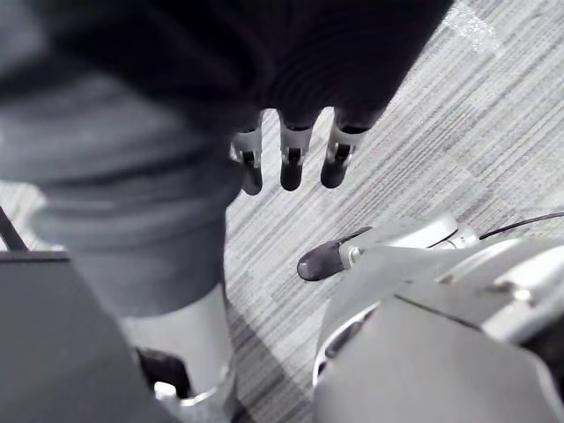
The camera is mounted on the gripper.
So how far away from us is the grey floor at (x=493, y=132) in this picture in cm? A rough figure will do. 52 centimeters
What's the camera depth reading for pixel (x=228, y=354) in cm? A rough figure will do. 7 centimeters
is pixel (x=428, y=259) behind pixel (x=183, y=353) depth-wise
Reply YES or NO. YES
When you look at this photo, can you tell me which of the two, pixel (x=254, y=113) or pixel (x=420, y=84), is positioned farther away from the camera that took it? pixel (x=420, y=84)
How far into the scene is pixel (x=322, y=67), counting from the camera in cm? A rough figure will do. 7 centimeters
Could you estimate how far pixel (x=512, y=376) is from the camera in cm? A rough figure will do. 6 centimeters
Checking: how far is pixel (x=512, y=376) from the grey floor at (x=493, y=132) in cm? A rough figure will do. 63 centimeters
